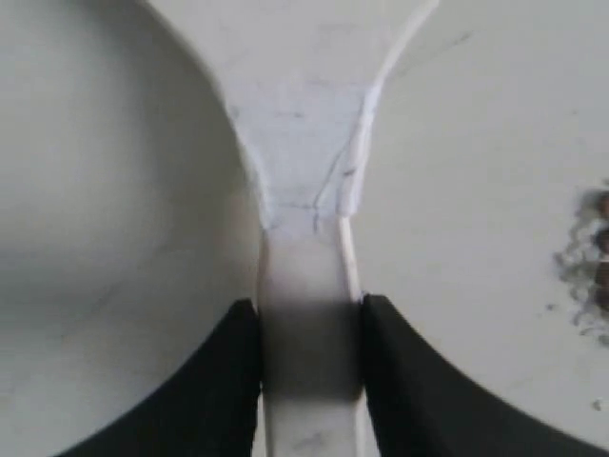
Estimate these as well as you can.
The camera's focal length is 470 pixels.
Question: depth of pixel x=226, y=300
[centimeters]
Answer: 14.3

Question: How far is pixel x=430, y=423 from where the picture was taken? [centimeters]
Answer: 6.5

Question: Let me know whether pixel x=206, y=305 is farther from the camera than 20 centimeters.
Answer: no

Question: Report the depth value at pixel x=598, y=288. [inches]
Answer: 5.7

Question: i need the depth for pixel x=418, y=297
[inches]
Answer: 5.7

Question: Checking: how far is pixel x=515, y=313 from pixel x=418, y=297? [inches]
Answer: 1.2

